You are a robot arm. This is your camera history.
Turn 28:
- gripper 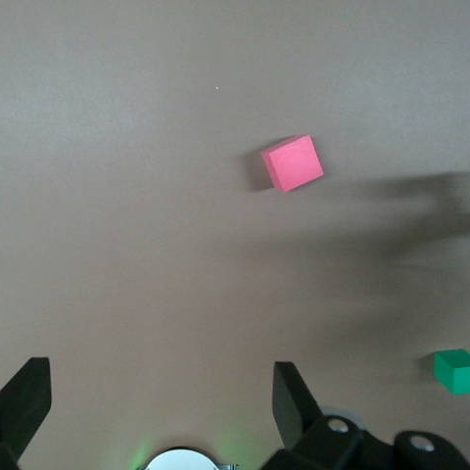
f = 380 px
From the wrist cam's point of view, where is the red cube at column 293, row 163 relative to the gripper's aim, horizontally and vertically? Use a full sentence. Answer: Getting the TCP in line with the red cube at column 293, row 163 takes 16 centimeters right and 13 centimeters up.
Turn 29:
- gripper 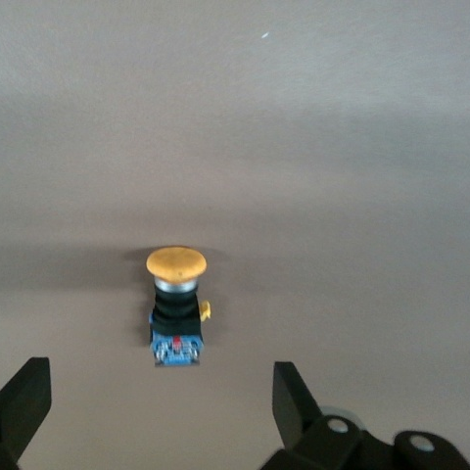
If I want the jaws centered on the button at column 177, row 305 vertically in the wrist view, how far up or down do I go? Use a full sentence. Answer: Seen from the wrist camera, the button at column 177, row 305 sits off the gripper axis vertically, at 1 centimeter up.
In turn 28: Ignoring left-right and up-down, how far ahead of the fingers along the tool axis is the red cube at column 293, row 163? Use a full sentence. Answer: The gripper's remaining advance to be level with the red cube at column 293, row 163 is 37 centimeters.
